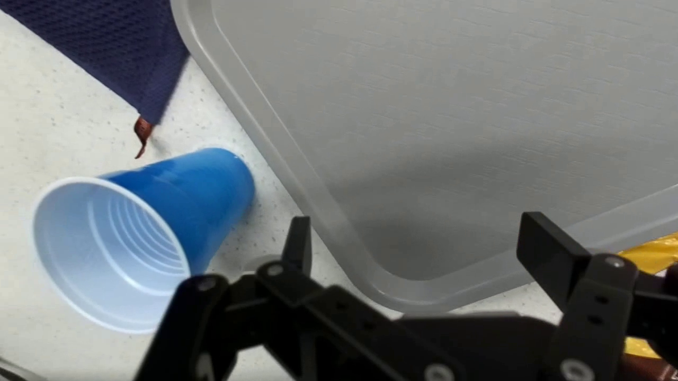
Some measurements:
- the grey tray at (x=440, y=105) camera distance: 25 cm
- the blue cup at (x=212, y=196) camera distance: 23 cm
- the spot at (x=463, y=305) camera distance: 28 cm
